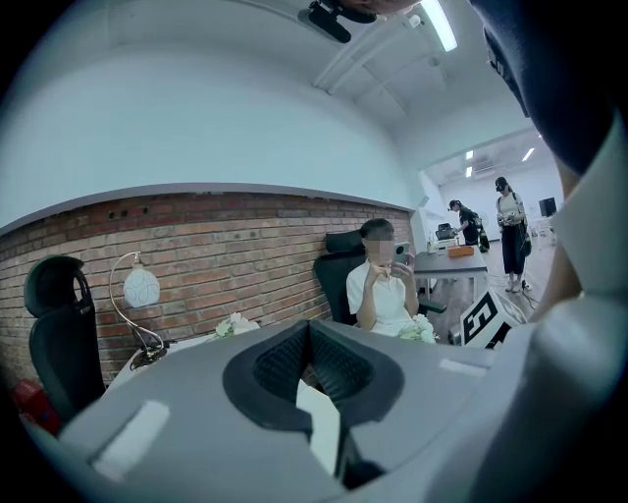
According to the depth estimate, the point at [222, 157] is 0.60 m from the camera.
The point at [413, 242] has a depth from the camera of 2.23 m.
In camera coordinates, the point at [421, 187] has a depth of 2.04 m.
